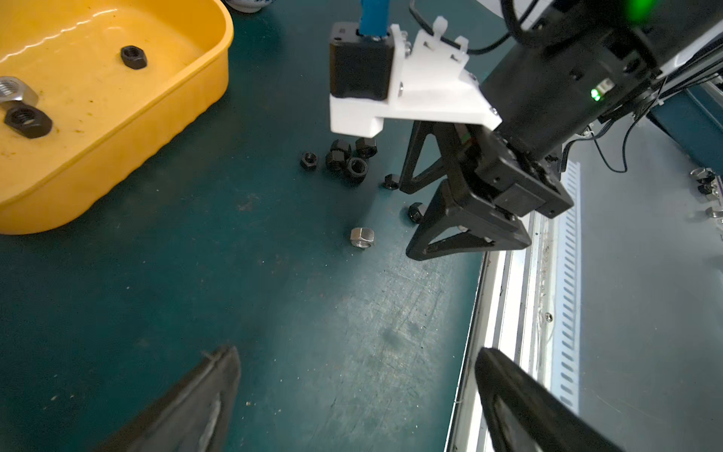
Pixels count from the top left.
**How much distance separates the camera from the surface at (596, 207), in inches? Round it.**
16 in.

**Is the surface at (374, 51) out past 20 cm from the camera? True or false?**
False.

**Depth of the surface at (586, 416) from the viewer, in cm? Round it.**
27 cm.

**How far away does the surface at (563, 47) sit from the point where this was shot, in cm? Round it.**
13 cm.

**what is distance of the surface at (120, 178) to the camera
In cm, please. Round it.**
20 cm.

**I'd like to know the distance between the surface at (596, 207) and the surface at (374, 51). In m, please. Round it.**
0.48 m.

